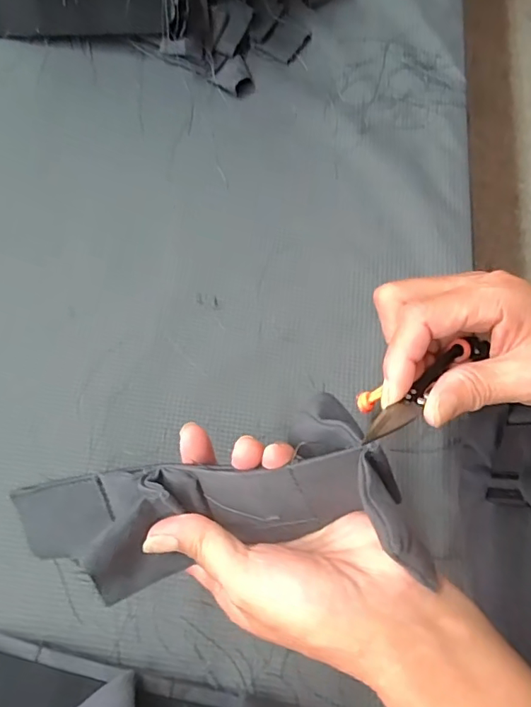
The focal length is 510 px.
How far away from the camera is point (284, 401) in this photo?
0.35 meters

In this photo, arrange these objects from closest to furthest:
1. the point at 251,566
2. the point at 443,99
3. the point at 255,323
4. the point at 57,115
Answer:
the point at 251,566
the point at 255,323
the point at 443,99
the point at 57,115

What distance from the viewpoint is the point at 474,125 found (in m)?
1.36

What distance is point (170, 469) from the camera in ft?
0.79

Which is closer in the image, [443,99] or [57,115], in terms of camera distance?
[443,99]

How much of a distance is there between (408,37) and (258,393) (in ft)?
1.15

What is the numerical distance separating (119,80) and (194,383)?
0.30m

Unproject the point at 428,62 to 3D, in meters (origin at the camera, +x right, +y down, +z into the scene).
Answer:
(0.142, -0.254, 0.436)

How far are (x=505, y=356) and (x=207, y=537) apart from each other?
0.497ft

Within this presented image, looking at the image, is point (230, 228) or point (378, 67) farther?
point (378, 67)

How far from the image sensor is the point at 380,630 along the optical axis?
0.625 feet

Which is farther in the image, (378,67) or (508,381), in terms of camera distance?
(378,67)

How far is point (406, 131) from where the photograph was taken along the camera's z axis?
420mm

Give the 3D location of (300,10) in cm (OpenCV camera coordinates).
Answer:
(3.1, -31.2, 45.2)

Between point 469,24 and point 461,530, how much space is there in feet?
5.67

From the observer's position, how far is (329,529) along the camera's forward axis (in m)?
0.23

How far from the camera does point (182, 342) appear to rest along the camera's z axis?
361 mm

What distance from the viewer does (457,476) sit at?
1.095ft

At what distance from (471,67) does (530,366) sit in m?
1.52

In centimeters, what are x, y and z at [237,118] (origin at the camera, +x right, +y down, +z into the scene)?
(-2.4, -19.6, 41.7)

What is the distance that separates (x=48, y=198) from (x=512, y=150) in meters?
1.29

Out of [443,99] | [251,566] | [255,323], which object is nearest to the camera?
[251,566]

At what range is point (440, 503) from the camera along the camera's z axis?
34.0cm
